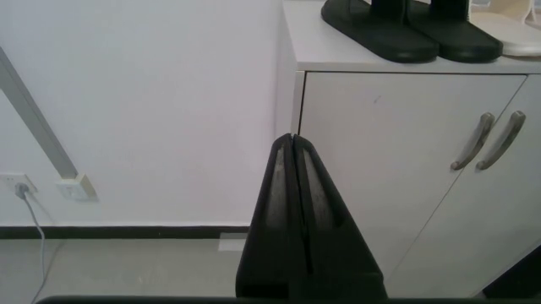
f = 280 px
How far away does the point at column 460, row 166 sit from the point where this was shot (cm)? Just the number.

37.2

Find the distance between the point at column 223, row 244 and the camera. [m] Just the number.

0.911

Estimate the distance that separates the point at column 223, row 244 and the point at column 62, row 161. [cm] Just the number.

51.7

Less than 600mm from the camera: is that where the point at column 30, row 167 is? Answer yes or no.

no

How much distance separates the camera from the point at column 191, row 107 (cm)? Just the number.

61.8

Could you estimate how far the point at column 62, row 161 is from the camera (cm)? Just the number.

68.7

